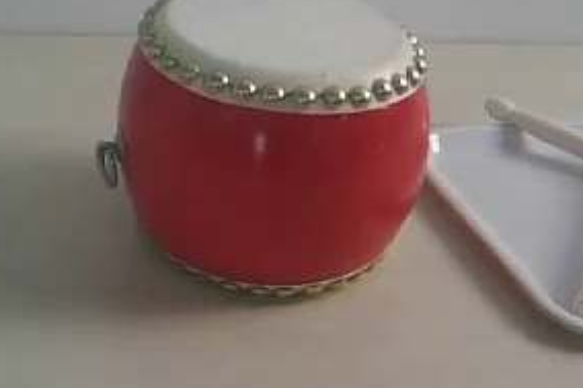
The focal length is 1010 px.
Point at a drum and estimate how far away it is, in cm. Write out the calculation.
Pixel: (269, 148)
Edges: (121, 87), (419, 187)
Span in the image = √((419 - 121)² + (187 - 87)²) = 314 px
True span ≈ 13.3 cm
Distance from the camera = focal length · true span / span in the image = 1010 · 13.3 / 314 = 42.8 cm
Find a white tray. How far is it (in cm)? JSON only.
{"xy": [534, 204], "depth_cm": 54.4}
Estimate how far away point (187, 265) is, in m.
0.438
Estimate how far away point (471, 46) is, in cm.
73.3
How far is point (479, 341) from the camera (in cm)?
43.9
